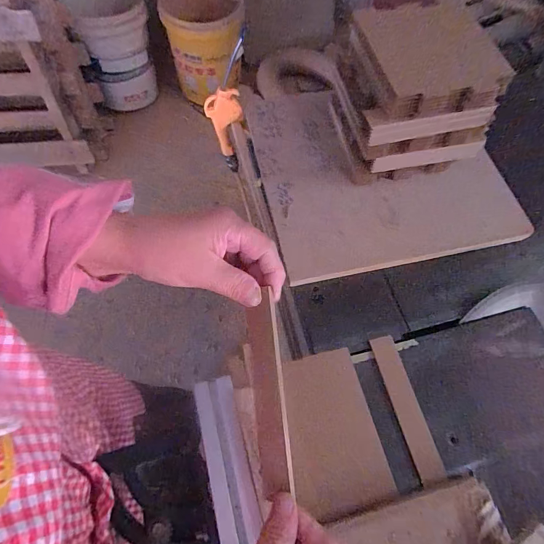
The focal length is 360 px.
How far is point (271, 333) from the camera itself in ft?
1.295

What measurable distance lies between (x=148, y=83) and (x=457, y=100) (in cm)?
149.1

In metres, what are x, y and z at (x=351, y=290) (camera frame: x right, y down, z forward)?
(0.101, 0.024, 0.462)

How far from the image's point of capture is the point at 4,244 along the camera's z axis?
0.807ft

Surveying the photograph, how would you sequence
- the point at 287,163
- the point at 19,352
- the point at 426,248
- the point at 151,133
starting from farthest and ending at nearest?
the point at 151,133 → the point at 287,163 → the point at 426,248 → the point at 19,352

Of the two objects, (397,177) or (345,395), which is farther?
(397,177)

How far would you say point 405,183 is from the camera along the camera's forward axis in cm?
50.6

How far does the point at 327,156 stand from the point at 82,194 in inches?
14.38

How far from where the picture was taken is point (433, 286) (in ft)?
1.514

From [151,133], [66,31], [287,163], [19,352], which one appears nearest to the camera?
[19,352]

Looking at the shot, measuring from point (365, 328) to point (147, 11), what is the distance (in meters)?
1.525

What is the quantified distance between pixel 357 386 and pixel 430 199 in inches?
10.75

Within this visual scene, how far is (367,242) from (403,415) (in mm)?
214

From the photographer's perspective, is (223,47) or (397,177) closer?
(397,177)

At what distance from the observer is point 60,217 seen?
250 millimetres

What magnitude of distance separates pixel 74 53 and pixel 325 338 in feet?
5.051

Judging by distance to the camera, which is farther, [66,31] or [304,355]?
[66,31]

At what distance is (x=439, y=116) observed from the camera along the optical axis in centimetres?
41.3

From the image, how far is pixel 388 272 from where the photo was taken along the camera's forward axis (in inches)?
18.40

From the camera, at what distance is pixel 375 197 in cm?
50.2

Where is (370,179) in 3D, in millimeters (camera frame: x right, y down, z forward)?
(139, -131, 510)

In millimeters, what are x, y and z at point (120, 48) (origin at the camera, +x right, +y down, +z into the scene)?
(-590, -873, 1407)

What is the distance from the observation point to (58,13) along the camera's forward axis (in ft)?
4.129
